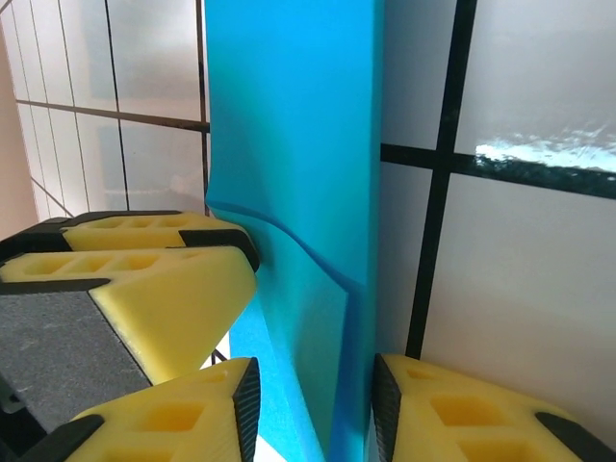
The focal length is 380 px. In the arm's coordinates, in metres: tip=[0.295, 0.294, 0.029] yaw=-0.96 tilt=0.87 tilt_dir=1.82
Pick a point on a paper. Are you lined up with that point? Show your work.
Paper: pixel (298, 125)
Spot straight below the gripper: (335, 365)
Offset right in the picture ≈ -0.013 m
Offset up in the picture ≈ 0.060 m
Picture right, in the arm's axes = (cos(yaw), sin(yaw)) = (cos(-0.96), sin(-0.96)) = (0.574, -0.819)
Picture up, in the arm's axes = (-sin(yaw), cos(yaw)) = (0.819, 0.574)
Move = offset right × picture right + offset up × picture up = -0.013 × (0.574, -0.819) + 0.060 × (0.819, 0.574) = (0.042, 0.045) m
Target = tip + move = (0.295, 0.294) + (0.042, 0.045) = (0.337, 0.339) m
Distance to move = √(0.042² + 0.045²) = 0.062 m
Lined up (within 0.02 m)? 0.062 ≥ 0.02, so no
